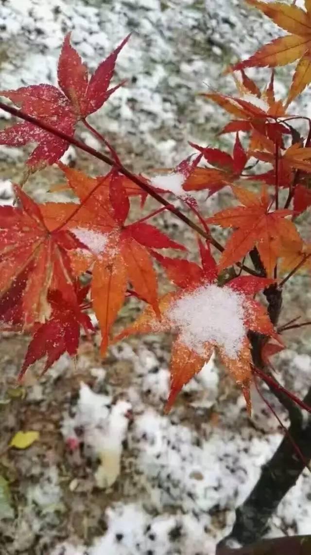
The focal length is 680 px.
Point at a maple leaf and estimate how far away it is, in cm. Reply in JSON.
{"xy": [114, 244], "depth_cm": 26.0}
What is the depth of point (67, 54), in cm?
27.0
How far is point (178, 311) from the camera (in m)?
0.280
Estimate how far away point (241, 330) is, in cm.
27.6
